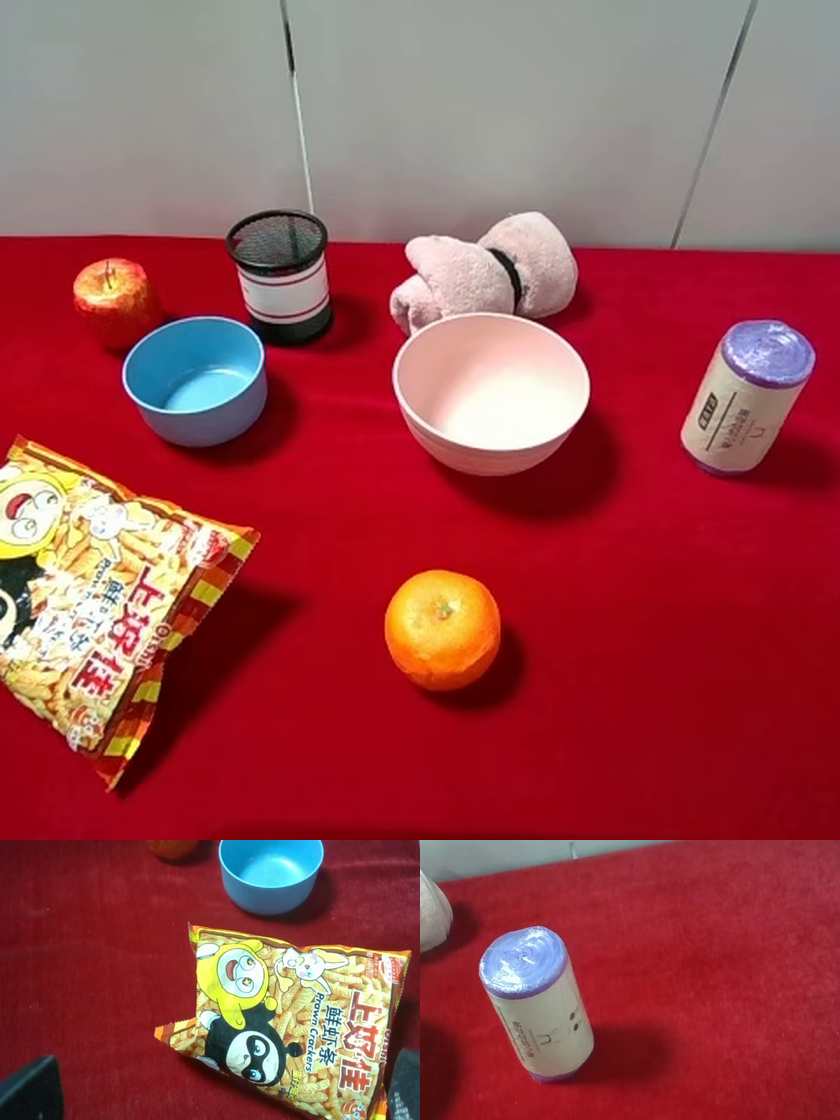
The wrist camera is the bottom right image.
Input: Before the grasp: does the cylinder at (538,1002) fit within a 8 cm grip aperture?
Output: yes
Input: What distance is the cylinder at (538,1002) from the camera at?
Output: approx. 38.4 cm
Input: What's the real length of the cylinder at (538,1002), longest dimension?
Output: approx. 12.2 cm
